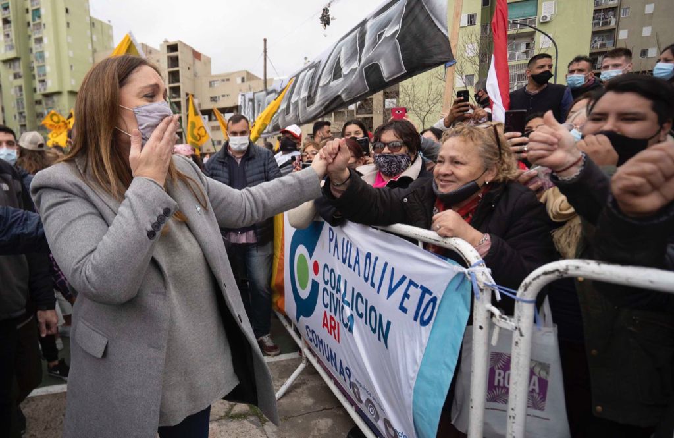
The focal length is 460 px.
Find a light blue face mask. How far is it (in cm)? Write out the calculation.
Pixel: (149, 118)
Edges: (128, 135), (167, 103)
Size in pixels = sqrt((167 - 128)^2 + (135 - 103)^2) = 50 px
True size ≈ 13.1 cm
Depth = focal length * true size / size in pixels = 460 * 13.1 / 50 = 120.5 cm
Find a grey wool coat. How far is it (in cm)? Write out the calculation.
Pixel: (142, 288)
Edges: (106, 437), (183, 158)
Size in pixels = sqrt((183 - 106)^2 + (437 - 158)^2) = 289 px
True size ≈ 69.4 cm
Depth = focal length * true size / size in pixels = 460 * 69.4 / 289 = 110.5 cm
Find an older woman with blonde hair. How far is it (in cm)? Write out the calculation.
Pixel: (460, 202)
Edges: (331, 170), (549, 224)
Size in pixels = sqrt((549 - 331)^2 + (224 - 170)^2) = 225 px
True size ≈ 72.8 cm
Depth = focal length * true size / size in pixels = 460 * 72.8 / 225 = 148.8 cm
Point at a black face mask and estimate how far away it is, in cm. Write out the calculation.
Pixel: (626, 144)
Edges: (595, 134), (648, 146)
Size in pixels = sqrt((648 - 595)^2 + (146 - 134)^2) = 54 px
True size ≈ 12.8 cm
Depth = focal length * true size / size in pixels = 460 * 12.8 / 54 = 109.0 cm
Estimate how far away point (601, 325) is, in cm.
111.3
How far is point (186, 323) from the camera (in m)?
1.206
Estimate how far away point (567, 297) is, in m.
1.259
